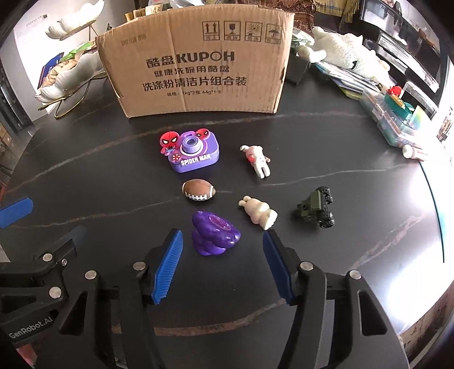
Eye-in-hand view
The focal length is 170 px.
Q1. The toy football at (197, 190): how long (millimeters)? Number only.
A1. 31

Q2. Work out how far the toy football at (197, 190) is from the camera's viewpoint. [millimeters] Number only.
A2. 156

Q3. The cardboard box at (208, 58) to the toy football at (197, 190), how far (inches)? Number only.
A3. 5.8

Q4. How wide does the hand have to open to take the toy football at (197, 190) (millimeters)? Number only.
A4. 20

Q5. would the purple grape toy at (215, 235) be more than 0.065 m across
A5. No.

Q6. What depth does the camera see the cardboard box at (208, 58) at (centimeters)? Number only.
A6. 15.8

